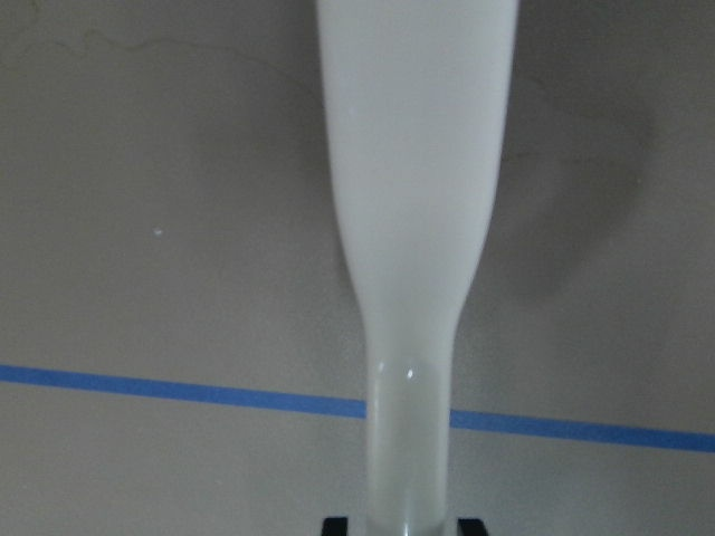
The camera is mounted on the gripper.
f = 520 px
If I'm looking through this camera, how far away is the spot at (202, 411)? -> approximately 0.237 metres
How much further from the lens than the spot at (67, 337) is the spot at (54, 508)? -> approximately 0.061 metres
What is the depth value of the spot at (480, 366)? -> approximately 0.207 metres
The spot at (574, 153): less than 0.072 metres from camera? Write 1 for yes and 0 for no. -> 0
Please report the distance between the lens and the spot at (320, 122). -> approximately 0.167 metres
